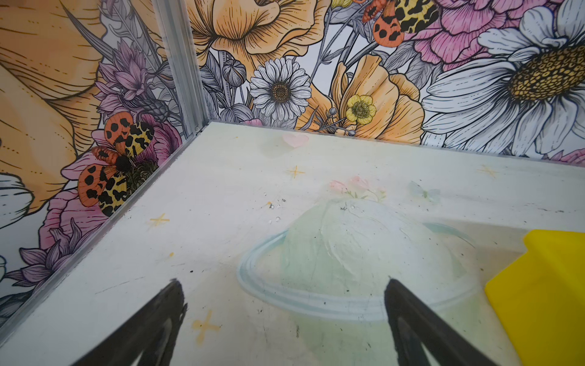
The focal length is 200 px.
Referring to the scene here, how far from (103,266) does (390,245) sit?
0.31 m

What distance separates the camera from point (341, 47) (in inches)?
14.29

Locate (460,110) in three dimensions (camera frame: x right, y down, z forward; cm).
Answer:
(33.0, -11.8, 38.7)

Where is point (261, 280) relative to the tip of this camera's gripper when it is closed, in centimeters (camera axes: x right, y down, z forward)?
(-2.4, 4.6, 11.2)

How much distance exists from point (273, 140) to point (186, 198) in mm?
190

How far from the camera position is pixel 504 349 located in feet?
0.56

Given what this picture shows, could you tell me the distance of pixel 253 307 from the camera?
0.19 m

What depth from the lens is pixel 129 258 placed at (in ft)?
0.71

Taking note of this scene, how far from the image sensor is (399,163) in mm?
361

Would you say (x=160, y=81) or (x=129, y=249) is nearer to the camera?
(x=129, y=249)

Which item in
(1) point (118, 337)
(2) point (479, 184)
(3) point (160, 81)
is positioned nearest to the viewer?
(1) point (118, 337)

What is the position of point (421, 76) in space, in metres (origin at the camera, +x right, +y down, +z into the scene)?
(0.242, -0.168, 0.365)

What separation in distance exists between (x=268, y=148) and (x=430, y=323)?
1.102 feet

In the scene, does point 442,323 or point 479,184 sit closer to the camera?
point 442,323

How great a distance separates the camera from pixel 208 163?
342 millimetres

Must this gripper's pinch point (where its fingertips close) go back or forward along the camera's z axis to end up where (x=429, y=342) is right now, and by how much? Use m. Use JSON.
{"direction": "back", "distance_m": 0.026}

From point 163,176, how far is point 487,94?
564mm

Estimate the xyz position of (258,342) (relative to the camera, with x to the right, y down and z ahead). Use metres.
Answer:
(-0.023, 0.127, 0.169)

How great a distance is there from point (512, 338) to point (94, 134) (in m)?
0.49

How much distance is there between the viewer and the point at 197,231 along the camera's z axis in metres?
0.24

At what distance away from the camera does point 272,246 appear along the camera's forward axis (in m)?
0.23

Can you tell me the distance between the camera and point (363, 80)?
0.39 meters

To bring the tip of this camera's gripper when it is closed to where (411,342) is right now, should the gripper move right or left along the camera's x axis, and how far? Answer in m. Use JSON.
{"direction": "right", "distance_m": 0.050}

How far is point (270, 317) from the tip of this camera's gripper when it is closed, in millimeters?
110

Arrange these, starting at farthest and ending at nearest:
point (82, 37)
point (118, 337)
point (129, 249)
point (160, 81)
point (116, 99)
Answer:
point (160, 81), point (116, 99), point (82, 37), point (129, 249), point (118, 337)

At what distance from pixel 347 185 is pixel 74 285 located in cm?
32.8

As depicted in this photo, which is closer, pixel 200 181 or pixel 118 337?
pixel 118 337
